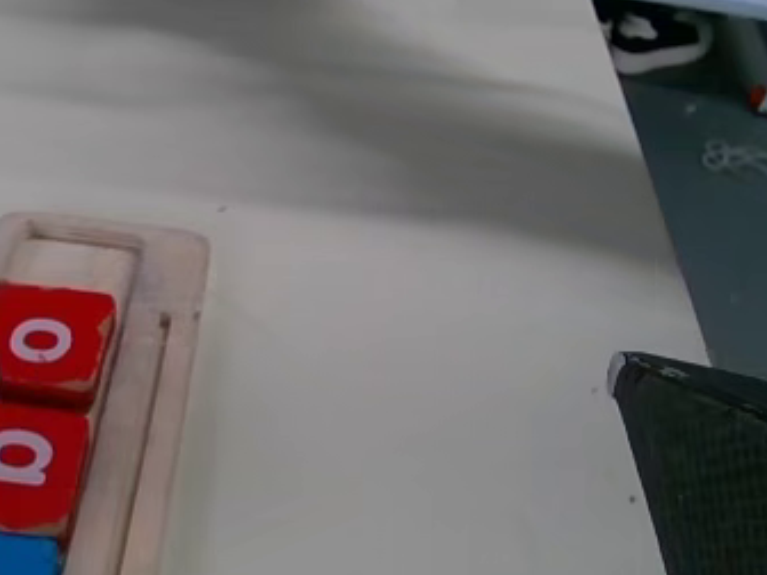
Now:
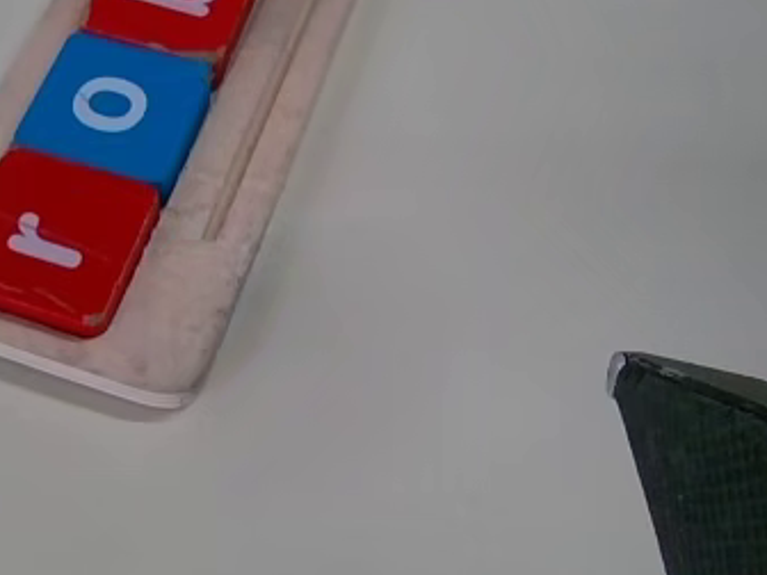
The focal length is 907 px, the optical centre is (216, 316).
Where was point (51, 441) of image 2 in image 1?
out of view
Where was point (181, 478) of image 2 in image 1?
out of view
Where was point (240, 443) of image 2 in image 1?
out of view
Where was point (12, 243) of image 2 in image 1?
out of view
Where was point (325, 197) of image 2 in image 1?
out of view
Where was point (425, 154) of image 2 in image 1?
out of view
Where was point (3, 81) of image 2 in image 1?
out of view
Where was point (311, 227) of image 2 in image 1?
out of view
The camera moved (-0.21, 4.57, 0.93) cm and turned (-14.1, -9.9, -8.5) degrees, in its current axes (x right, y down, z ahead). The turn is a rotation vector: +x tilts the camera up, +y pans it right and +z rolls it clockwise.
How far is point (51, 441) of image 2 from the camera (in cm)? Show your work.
Match in image 1: out of view, so can't triangulate
Depth ~ 14.9 cm
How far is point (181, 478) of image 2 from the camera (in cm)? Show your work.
Match in image 1: out of view, so can't triangulate
Depth ~ 14.7 cm
